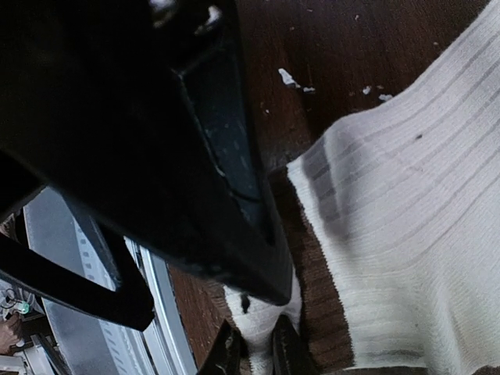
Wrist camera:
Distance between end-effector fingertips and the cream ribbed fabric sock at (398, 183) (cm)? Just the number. 7.2
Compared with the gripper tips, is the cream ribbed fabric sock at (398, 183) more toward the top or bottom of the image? top
